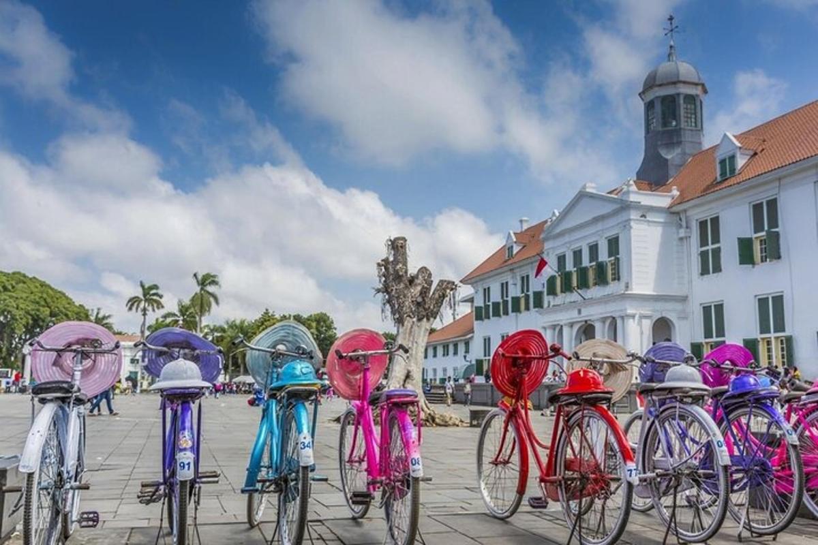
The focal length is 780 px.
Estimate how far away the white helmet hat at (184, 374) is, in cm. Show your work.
Endpoints: (151, 388), (211, 384)
True span ≈ 38.2 cm
Span in pixels = √((211 − 151)² + (388 − 384)²) = 60 px
Distance = focal length × true span ÷ span in pixels = 780 × 38.2 ÷ 60 = 496.6 cm
